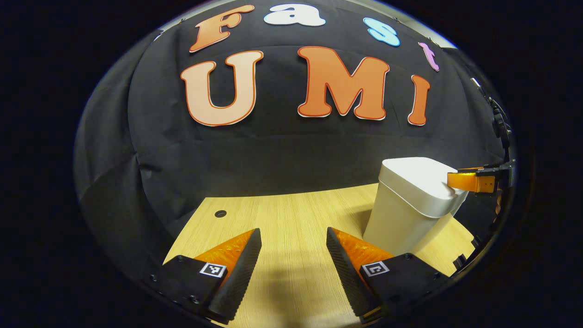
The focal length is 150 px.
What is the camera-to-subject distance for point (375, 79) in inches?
18.14

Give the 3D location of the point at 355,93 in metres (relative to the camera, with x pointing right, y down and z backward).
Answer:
(0.256, -0.322, -0.488)

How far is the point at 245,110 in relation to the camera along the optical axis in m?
0.479

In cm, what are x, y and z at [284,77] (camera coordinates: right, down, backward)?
(-2.5, -34.9, -44.3)

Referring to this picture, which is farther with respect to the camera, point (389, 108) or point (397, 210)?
point (389, 108)

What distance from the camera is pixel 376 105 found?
51.7 centimetres

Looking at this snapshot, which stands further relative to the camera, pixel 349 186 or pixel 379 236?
pixel 349 186

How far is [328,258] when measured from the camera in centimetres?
33.6

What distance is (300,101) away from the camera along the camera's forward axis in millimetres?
490

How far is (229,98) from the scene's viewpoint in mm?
451

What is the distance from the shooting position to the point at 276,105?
487 millimetres

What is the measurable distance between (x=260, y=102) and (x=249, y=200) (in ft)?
1.541

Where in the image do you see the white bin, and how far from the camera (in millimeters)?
[403, 215], 230 millimeters

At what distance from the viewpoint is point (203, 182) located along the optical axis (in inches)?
22.98

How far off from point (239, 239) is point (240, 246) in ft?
0.041

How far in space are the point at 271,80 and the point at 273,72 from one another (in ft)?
0.126

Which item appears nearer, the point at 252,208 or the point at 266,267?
the point at 266,267

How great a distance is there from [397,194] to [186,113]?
0.741m
